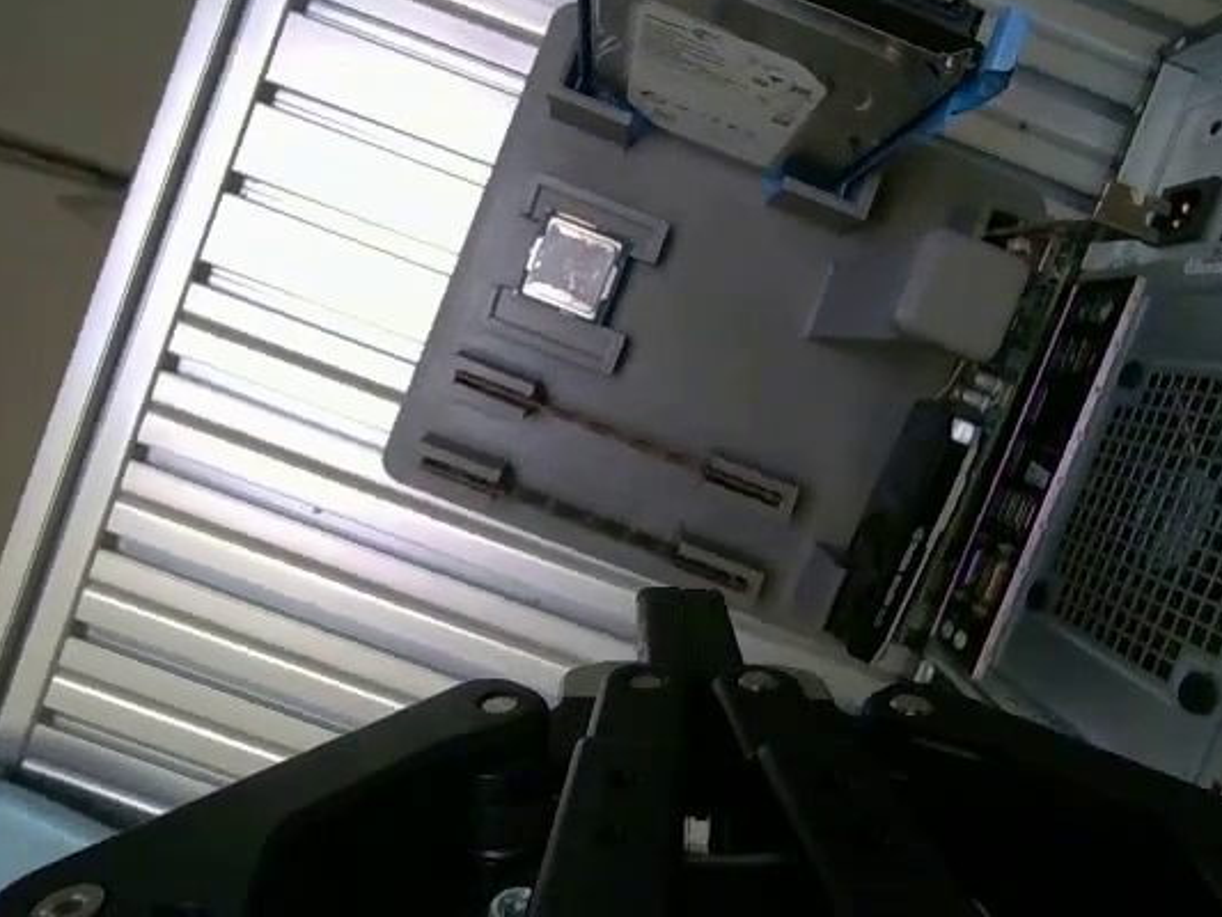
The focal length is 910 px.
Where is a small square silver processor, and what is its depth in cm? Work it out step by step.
Position in the image: (576, 262)
Opposite edges: (533, 250), (613, 285)
Size in pixels = √((613 - 533)² + (285 - 250)²) = 87 px
Actual size ≈ 3.4 cm
Distance = focal length × actual size / size in pixels = 910 × 3.4 / 87 = 35.6 cm
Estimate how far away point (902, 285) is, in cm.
24.2
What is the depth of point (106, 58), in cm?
111.4
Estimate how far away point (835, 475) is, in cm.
37.0
